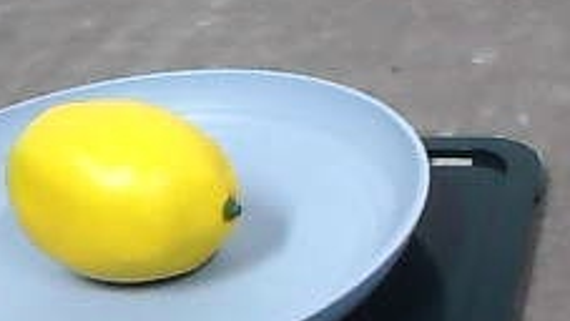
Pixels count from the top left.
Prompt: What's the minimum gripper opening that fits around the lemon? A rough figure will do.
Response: about 7 centimetres

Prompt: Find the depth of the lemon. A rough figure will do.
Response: about 34 centimetres

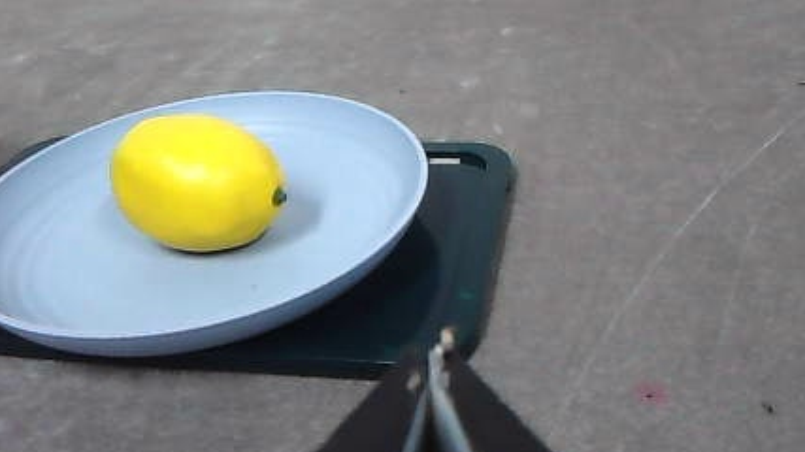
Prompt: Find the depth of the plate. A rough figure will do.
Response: about 37 centimetres

